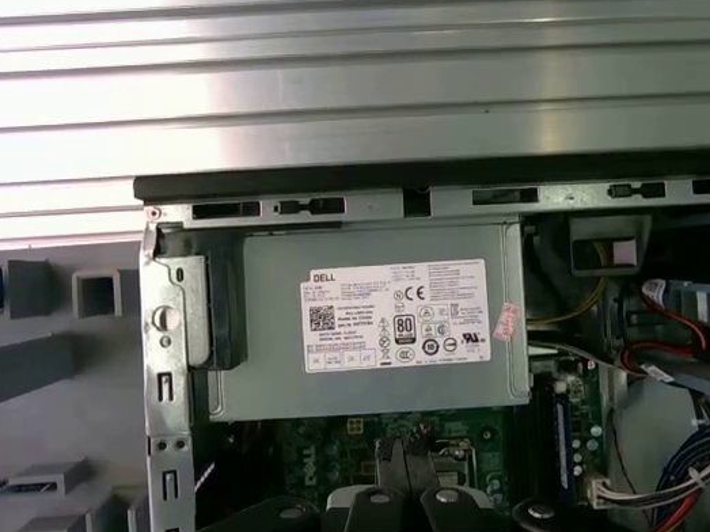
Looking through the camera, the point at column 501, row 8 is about 0.379 metres away.
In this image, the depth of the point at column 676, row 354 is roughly 0.308 metres.
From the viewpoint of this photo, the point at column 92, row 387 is 0.376 metres away.
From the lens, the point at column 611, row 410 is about 0.364 metres away.
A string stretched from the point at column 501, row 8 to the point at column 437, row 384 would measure 0.292 metres.
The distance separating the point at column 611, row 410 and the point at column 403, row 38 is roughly 0.299 metres.
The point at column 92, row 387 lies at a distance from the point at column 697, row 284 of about 0.383 metres.
